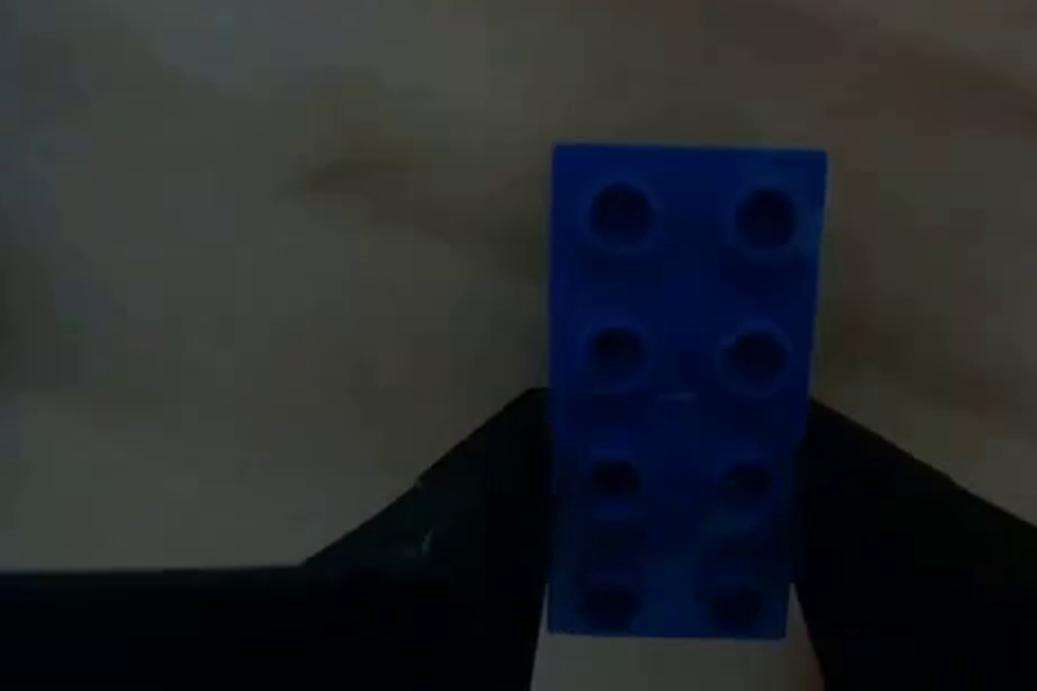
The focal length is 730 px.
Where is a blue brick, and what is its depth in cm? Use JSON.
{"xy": [685, 222], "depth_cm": 8.5}
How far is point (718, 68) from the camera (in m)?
0.104
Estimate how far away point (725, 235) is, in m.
0.085
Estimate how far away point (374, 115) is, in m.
0.107
